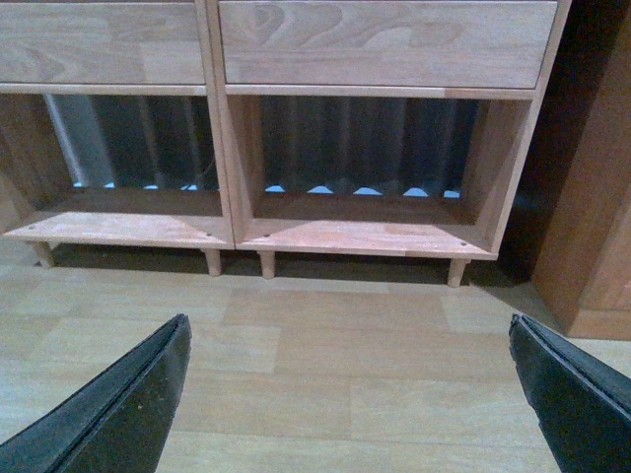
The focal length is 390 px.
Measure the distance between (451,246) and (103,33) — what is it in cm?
82.9

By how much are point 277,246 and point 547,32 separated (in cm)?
65.6

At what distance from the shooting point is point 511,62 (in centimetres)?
66.7

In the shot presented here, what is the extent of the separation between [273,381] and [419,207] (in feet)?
2.01

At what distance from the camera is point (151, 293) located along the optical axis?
0.92 metres

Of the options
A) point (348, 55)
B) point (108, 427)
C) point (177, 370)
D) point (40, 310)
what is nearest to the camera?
point (108, 427)

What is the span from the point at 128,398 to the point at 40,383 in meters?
0.82

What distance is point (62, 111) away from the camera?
3.398 feet

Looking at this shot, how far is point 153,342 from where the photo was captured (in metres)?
0.09

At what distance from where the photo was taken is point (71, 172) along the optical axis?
113.6 centimetres

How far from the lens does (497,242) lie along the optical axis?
89.2 cm

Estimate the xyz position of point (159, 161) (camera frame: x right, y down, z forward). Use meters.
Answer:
(-0.445, -0.228, 1.111)

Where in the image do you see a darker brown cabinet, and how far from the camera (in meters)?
(592, 197), 0.718 meters

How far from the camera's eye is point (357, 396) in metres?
0.69

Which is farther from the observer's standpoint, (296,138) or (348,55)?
(296,138)

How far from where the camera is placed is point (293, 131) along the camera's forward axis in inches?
40.99

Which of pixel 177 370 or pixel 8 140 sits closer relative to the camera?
pixel 177 370

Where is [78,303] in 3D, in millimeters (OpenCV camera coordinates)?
(-542, 141, 890)
